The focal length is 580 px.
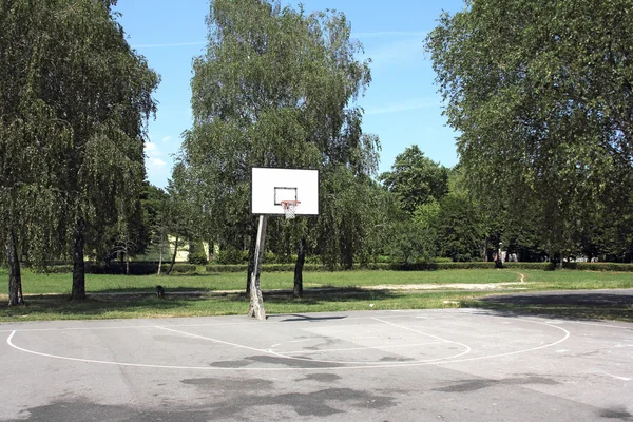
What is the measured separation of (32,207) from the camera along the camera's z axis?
778 inches

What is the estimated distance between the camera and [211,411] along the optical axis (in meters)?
7.13

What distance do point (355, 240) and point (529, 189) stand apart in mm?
8620

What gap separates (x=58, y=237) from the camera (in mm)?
21062

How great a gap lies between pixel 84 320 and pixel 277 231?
9.07 meters

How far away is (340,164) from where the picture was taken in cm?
2750

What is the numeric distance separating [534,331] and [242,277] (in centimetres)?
3789

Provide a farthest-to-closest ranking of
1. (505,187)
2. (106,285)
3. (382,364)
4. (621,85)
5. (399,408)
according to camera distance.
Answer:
(106,285) → (505,187) → (621,85) → (382,364) → (399,408)

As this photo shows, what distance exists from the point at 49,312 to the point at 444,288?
1016 inches

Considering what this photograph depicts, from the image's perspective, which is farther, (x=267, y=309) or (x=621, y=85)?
(x=267, y=309)

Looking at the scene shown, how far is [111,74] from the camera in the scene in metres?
23.7

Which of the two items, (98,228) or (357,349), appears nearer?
(357,349)

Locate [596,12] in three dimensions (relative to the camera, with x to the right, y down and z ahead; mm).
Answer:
(8350, -5929, 17188)

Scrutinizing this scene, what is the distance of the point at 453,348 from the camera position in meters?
12.8

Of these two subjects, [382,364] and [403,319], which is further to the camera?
[403,319]

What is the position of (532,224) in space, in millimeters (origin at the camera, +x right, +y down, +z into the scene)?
(10677, 653, 28531)

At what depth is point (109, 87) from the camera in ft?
78.1

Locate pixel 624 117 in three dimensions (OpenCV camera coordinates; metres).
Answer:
(9.65, -2.93, 18.09)

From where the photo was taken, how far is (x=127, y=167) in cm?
2272

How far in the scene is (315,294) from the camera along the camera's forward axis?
114 ft

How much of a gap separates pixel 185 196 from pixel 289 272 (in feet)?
119

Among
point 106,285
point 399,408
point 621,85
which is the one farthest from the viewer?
point 106,285

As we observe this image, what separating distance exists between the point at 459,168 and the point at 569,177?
7378 millimetres
